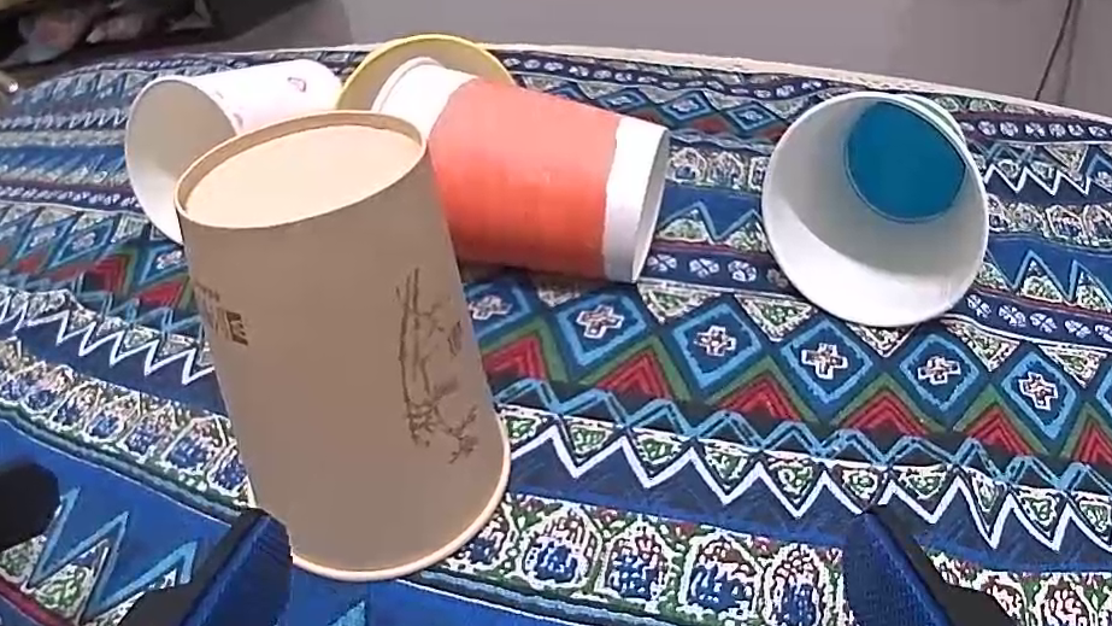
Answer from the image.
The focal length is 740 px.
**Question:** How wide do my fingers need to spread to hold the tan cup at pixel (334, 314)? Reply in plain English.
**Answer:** The real width of the tan cup at pixel (334, 314) is roughly 0.052 m.

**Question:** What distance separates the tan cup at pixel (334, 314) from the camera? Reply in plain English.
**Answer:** In this image, the depth of the tan cup at pixel (334, 314) is roughly 0.126 m.

